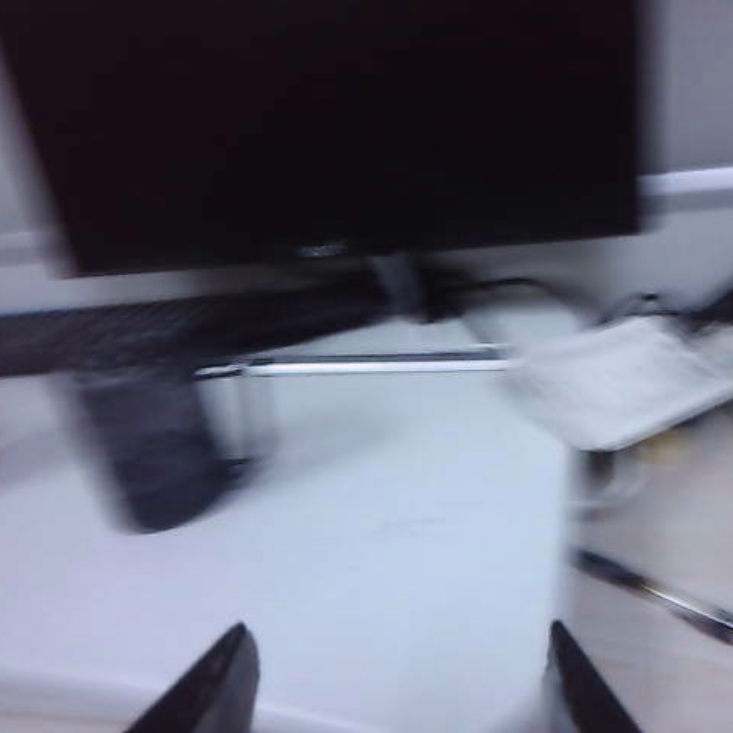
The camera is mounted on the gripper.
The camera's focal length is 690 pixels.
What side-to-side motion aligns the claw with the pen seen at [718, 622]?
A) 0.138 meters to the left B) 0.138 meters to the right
B)
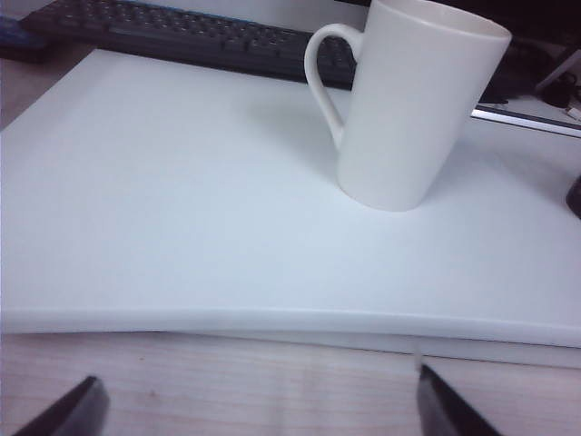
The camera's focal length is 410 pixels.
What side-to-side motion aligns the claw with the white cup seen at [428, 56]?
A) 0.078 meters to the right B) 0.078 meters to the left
A)
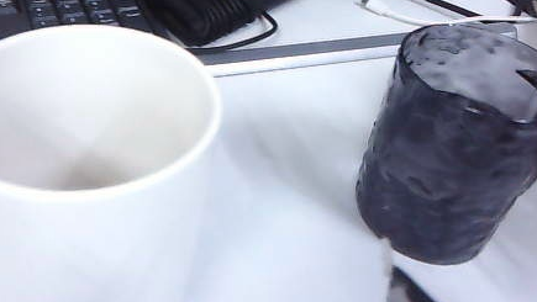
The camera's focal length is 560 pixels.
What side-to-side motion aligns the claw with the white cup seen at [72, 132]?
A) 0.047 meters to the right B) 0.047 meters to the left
B)
